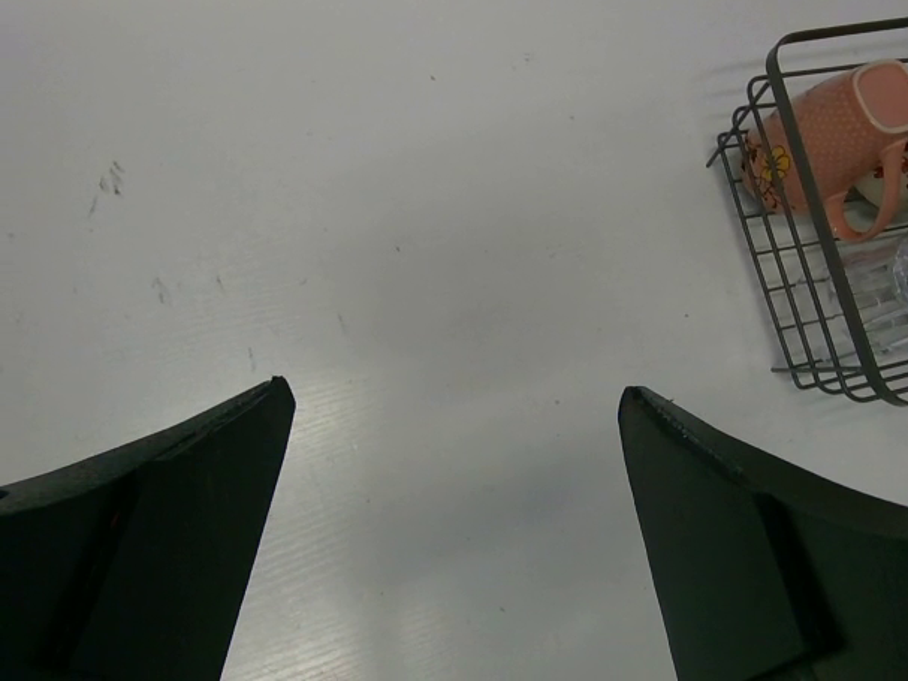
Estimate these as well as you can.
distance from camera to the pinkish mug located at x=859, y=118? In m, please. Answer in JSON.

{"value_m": 0.363}

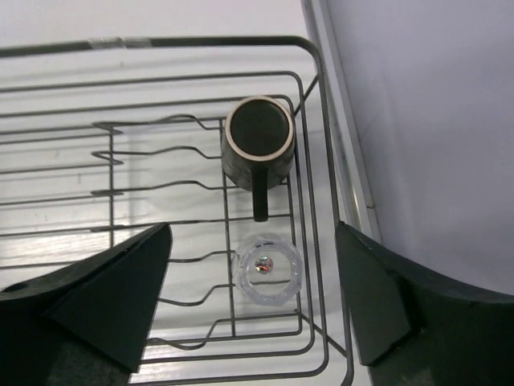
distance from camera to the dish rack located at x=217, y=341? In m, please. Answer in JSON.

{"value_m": 0.300}

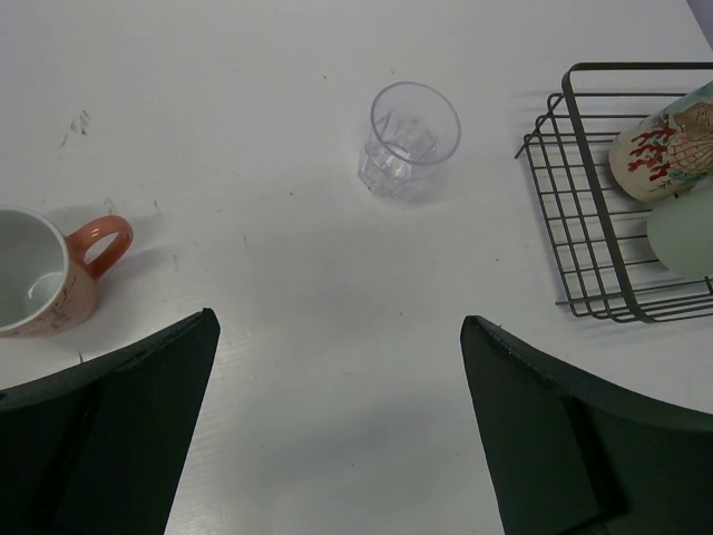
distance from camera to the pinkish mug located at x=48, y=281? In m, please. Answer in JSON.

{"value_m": 0.357}

